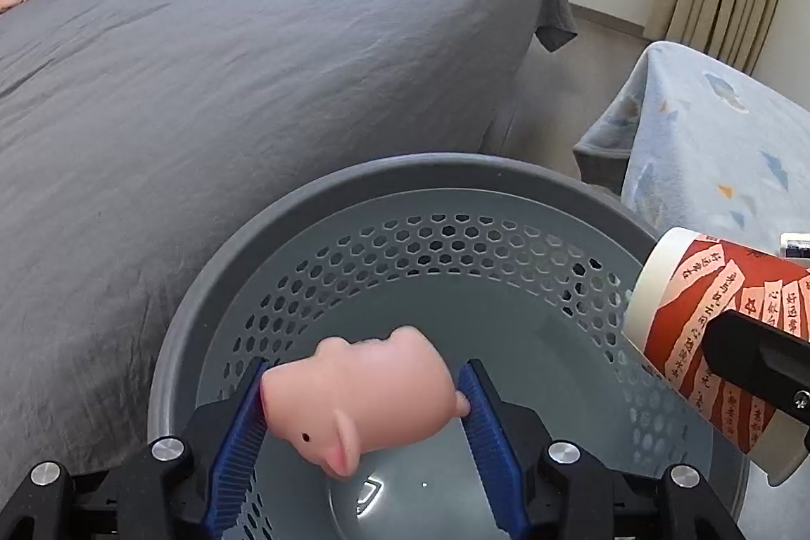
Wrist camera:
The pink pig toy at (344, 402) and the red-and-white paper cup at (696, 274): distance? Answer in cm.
10.9 cm.

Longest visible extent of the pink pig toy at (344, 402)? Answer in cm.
4.3 cm.

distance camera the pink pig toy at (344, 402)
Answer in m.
0.090 m.

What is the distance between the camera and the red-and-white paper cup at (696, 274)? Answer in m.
0.104 m.

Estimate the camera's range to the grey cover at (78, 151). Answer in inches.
9.6 in.

